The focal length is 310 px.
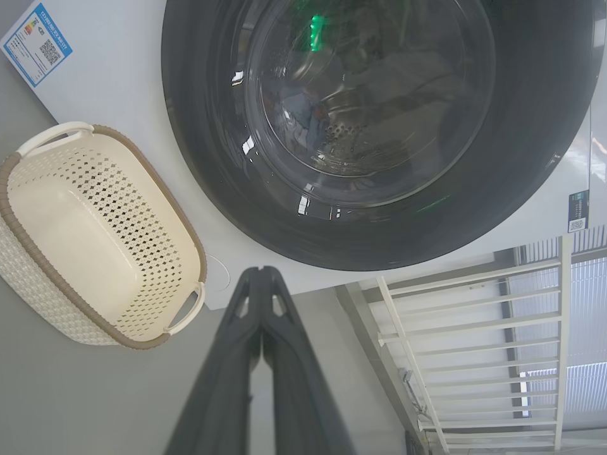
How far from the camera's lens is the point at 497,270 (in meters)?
1.321

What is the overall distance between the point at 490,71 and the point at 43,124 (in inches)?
24.34

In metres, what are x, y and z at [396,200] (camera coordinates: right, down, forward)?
(0.126, -0.038, 0.438)

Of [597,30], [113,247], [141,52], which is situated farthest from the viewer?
[113,247]

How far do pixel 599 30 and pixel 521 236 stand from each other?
0.257m

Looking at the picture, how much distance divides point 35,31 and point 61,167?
0.595 feet

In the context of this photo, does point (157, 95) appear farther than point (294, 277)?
No

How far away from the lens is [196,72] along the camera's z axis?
13.37 inches

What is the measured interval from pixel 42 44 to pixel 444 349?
5.900 feet

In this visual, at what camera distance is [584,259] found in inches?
45.97

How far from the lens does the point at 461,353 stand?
61.61 inches

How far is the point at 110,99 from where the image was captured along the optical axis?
397 millimetres

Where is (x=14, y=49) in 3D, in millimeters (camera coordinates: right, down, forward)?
(-401, -250, 367)

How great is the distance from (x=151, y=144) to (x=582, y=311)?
1.633 m

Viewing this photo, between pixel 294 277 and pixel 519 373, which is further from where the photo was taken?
pixel 519 373

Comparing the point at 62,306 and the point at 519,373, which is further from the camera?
the point at 519,373

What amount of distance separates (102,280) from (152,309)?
3.92 inches

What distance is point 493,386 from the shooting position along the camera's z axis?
1615 mm

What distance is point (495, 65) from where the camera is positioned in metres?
0.345

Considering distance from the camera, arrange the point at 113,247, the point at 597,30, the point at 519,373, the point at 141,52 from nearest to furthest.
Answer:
the point at 597,30 < the point at 141,52 < the point at 113,247 < the point at 519,373

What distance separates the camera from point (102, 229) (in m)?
0.482

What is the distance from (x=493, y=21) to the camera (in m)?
0.322

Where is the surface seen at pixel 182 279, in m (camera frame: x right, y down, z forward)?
(-0.199, 0.086, 0.494)
